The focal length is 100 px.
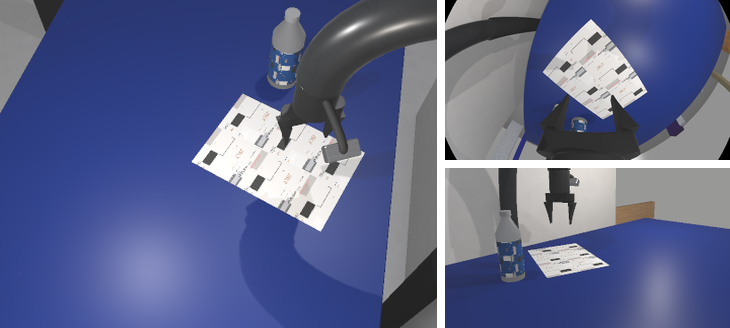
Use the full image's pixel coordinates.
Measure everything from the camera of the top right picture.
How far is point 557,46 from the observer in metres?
0.24

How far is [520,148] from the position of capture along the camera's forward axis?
3.281 ft

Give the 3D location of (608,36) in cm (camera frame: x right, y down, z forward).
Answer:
(5.3, -10.9, 21.9)

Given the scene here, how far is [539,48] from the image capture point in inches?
9.53

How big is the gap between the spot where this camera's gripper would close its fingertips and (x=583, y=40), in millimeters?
145

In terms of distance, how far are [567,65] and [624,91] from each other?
199 millimetres

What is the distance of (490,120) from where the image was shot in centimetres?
39.3

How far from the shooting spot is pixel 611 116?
36.3 centimetres

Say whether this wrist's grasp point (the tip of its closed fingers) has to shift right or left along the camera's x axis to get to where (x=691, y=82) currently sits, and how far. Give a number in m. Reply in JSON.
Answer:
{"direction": "right", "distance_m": 0.496}

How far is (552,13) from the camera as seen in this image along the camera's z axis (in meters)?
0.19

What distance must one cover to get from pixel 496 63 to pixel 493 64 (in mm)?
23

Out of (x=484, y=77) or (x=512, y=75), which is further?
(x=512, y=75)

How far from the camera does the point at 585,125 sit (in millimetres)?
352

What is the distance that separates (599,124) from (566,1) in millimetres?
461

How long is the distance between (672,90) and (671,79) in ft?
0.20

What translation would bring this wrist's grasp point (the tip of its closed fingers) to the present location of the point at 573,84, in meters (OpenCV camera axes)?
(-0.047, -0.018, 0.125)

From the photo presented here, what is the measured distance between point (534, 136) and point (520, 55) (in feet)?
2.02

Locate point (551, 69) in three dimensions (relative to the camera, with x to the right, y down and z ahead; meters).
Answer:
(-0.108, -0.032, 0.273)

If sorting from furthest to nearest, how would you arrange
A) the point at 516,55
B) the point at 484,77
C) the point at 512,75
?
the point at 512,75 > the point at 516,55 > the point at 484,77

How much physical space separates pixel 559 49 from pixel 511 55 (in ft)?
1.62

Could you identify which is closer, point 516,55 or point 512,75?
point 516,55

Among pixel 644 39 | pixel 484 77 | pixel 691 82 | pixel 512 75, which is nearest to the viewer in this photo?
pixel 644 39

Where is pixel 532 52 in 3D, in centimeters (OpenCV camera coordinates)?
(-16.6, -8.3, 24.7)

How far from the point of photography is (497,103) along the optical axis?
1.510ft

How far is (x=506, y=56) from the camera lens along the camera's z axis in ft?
1.39
